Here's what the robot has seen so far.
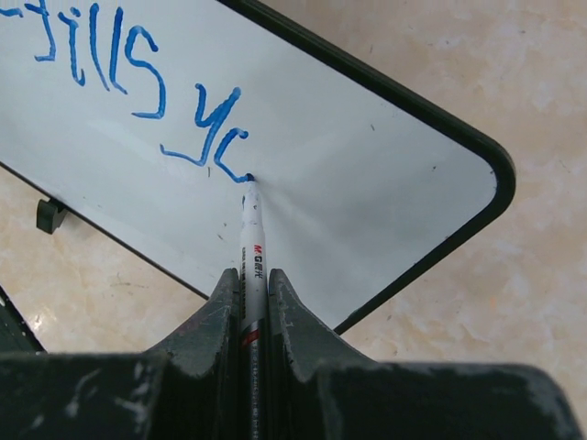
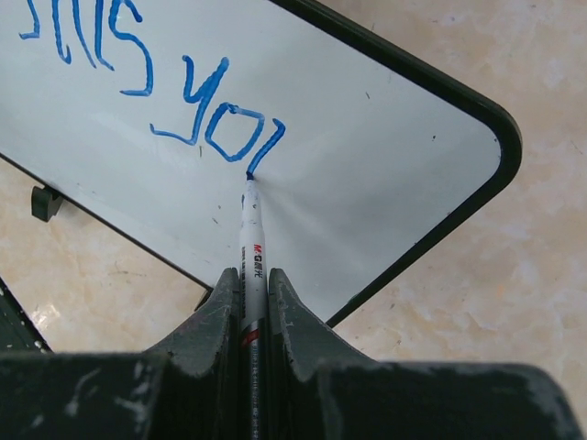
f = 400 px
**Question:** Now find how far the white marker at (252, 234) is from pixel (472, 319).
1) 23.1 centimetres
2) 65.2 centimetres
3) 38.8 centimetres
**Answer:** 1

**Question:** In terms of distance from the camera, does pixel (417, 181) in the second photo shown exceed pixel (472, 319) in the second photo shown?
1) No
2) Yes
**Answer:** 1

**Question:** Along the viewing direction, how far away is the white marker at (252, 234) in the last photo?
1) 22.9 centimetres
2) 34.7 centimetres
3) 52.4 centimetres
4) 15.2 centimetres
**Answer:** 4

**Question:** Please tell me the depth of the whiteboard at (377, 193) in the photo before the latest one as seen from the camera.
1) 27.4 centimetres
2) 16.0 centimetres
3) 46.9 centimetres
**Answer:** 2

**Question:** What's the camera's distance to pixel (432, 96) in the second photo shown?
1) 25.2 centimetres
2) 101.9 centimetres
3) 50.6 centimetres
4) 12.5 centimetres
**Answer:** 4

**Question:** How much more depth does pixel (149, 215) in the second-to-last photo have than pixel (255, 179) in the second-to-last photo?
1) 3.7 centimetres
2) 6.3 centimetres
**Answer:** 2

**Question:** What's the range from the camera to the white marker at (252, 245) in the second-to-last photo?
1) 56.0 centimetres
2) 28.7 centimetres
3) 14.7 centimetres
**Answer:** 3

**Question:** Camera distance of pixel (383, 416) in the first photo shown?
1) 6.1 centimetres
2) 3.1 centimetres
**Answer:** 2

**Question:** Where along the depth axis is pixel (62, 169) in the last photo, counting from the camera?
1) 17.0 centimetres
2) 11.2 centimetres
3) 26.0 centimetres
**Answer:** 3

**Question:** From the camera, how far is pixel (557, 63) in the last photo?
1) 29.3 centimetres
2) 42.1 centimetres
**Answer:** 1

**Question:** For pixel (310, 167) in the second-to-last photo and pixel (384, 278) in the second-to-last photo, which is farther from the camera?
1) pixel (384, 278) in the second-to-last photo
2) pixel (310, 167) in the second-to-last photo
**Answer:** 1

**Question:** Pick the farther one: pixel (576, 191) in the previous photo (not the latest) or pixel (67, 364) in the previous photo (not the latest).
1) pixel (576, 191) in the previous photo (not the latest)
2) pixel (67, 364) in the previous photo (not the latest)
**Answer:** 1

